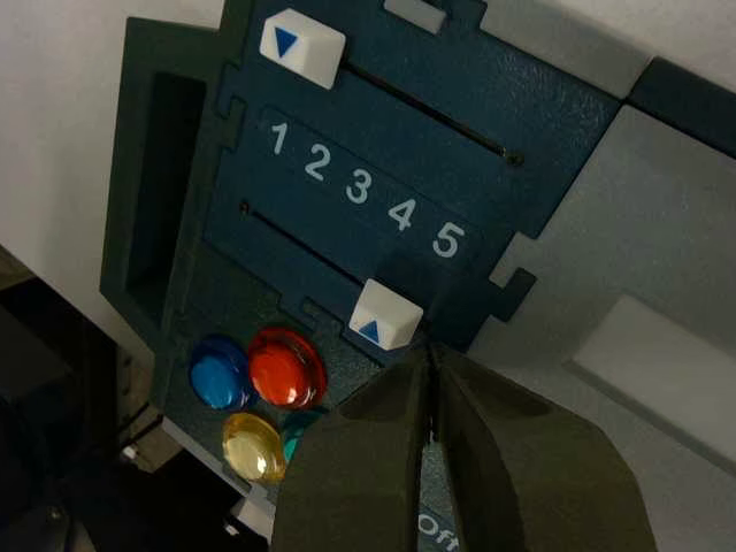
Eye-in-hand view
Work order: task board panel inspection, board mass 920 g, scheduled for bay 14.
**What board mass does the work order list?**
The work order lists a board mass of 920 g.

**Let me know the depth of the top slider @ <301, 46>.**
About 12.0 cm.

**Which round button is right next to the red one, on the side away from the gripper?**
The blue button

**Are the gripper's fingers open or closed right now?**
The gripper's fingers look closed, or very nearly so.

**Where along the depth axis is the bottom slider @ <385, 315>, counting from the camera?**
The bottom slider @ <385, 315> sits about 13.9 cm away.

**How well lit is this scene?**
It is rather dim, with dark shadows in the lower left.

